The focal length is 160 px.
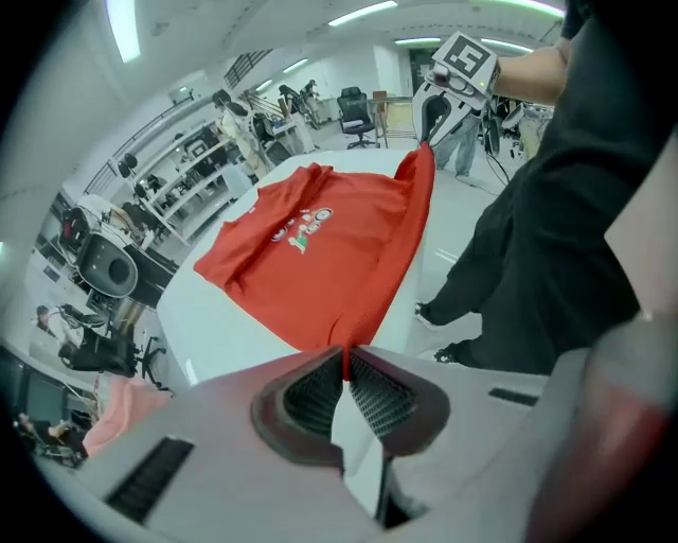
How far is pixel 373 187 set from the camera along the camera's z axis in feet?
1.041

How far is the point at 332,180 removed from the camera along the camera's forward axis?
380mm

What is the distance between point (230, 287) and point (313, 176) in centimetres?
31.9

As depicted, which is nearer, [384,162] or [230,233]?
[230,233]

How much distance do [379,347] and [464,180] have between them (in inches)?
92.75

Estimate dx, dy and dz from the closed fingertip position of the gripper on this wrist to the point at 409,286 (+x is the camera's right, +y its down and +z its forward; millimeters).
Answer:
(84, -28, 98)

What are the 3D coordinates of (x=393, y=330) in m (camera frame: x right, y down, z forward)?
(0.062, 0.075, 0.181)

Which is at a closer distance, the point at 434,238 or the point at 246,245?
the point at 246,245

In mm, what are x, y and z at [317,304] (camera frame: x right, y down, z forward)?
(-34, 51, 216)

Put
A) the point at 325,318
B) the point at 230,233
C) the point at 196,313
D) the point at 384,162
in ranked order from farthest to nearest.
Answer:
1. the point at 384,162
2. the point at 230,233
3. the point at 196,313
4. the point at 325,318

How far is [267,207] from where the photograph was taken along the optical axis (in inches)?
14.71

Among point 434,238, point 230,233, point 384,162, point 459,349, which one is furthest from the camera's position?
point 434,238

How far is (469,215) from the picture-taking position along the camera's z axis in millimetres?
1270

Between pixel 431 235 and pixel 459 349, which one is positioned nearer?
pixel 459 349

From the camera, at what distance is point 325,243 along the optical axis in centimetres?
26.7

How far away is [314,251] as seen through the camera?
265 mm

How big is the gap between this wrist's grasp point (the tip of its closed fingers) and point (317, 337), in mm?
97

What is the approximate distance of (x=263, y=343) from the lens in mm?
202

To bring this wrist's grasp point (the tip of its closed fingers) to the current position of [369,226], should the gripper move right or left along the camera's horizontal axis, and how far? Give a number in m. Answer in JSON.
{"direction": "right", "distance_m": 0.038}

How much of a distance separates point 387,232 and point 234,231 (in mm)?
352

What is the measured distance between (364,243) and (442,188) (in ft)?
6.319

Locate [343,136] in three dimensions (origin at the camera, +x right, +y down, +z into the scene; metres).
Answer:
(0.038, -3.285, 3.319)

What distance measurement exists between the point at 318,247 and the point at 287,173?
1.480ft

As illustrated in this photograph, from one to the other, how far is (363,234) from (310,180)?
0.225m

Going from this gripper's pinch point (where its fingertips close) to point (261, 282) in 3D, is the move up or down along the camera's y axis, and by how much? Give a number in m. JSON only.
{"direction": "up", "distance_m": 0.028}

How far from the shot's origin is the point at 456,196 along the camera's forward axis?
144.0cm

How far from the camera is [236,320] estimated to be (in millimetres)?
231
